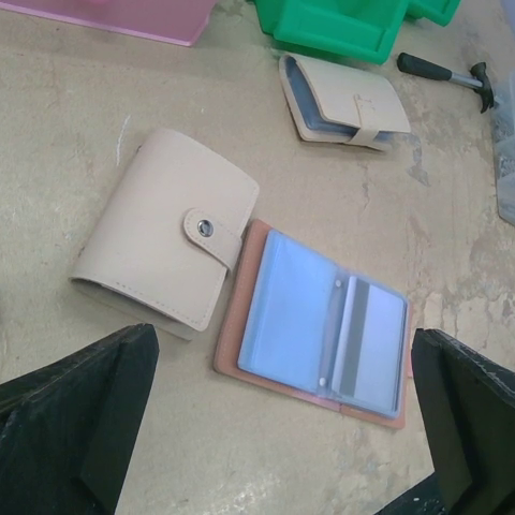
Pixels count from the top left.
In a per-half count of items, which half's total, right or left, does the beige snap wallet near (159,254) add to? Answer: left
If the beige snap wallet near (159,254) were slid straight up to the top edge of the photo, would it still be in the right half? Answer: no
